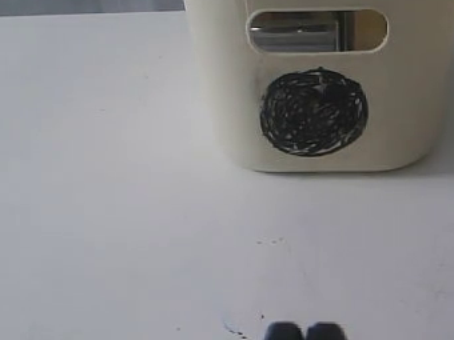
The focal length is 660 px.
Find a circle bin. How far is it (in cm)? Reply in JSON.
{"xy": [358, 108], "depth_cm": 40.5}
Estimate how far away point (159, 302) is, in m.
0.35
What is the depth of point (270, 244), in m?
0.39
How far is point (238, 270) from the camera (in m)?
0.37
